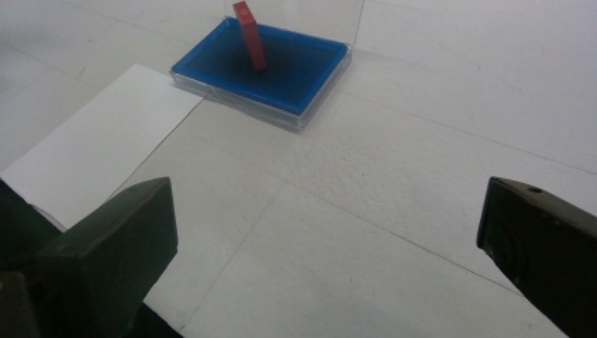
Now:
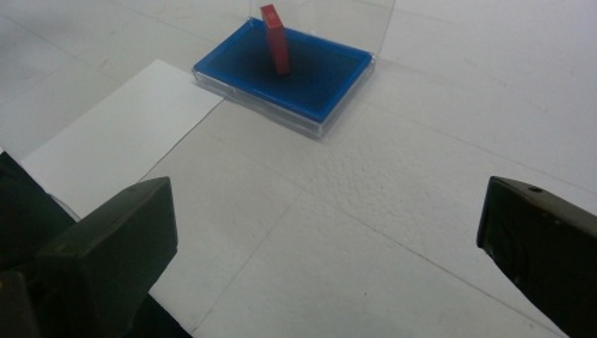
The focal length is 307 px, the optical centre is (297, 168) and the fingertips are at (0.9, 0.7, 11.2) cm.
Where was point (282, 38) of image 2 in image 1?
[256, 34]
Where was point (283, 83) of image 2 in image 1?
[261, 79]
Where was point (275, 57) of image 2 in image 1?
[251, 53]
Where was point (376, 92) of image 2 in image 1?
[354, 82]
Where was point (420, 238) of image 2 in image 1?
[402, 221]
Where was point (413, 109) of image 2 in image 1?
[390, 96]
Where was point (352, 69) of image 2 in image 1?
[329, 61]
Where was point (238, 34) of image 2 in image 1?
[214, 34]
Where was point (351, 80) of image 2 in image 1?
[328, 72]
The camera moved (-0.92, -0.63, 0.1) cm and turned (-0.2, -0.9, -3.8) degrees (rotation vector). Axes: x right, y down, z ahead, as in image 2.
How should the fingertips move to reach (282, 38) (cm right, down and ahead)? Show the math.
In image 1: (256, 34)
Lens distortion: small
Corrected for the turn = (256, 34) rotated by (0.2, 0.9, 3.8) degrees = (270, 31)
Shift in x = 270 − 282 = -12 px
Pixels from centre = 270 − 297 = -27 px
Depth = (focal length × move right − pixels from centre × move ahead) / shift = (307 × (-0.92) − (-27) × 0.1) / (-12) = (-282.44 − (-2.7)) / (-12) = -279.74 / (-12) = 23.3 cm
Right of the camera = (x − centre x) × depth / focal length = (282 − 297) × 23.3 / 307 = -1.1 cm
Down from the camera = (y − centre y) × depth / focal length = (38 − 168) × 23.3 / 307 = -9.9 cm
From the fingertips = (right, down, depth) − fingertips = (-1.1, -9.9, 23.3) − (0.9, 0.7, 11.2) = (-2.0, -10.6, 12.1) cm
Between the fingers? no
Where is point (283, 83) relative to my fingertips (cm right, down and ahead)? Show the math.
In image 1: (261, 79)
Lens distortion: small
Corrected for the turn = (261, 79) rotated by (0.2, 0.9, 3.8) degrees = (272, 76)
Shift in x = 272 − 283 = -11 px
Pixels from centre = 272 − 297 = -25 px
Depth = (focal length × move right − pixels from centre × move ahead) / shift = (307 × (-0.92) − (-25) × 0.1) / (-11) = (-282.44 − (-2.5)) / (-11) = -279.94 / (-11) = 25.4 cm
Right of the camera = (x − centre x) × depth / focal length = (283 − 297) × 25.4 / 307 = -1.2 cm
Down from the camera = (y − centre y) × depth / focal length = (83 − 168) × 25.4 / 307 = -7.0 cm
From the fingertips = (right, down, depth) − fingertips = (-1.2, -7.0, 25.4) − (0.9, 0.7, 11.2) = (-2.1, -7.7, 14.2) cm
Between the fingers? no
